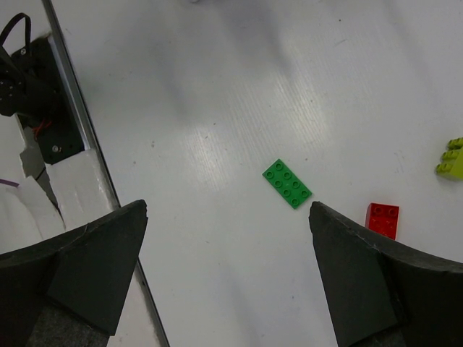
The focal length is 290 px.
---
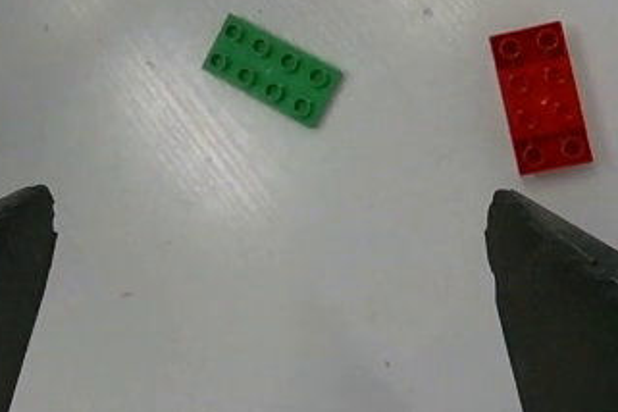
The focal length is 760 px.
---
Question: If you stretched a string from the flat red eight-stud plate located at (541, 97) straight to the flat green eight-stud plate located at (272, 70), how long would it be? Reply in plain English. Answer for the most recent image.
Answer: Close to 5.0 inches.

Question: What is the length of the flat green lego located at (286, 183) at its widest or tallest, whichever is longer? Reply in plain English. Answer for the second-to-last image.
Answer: Roughly 2.6 inches.

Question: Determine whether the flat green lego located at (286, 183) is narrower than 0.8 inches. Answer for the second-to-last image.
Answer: no

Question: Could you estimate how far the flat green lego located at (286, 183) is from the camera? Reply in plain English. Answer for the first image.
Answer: Estimated at 14.8 inches.

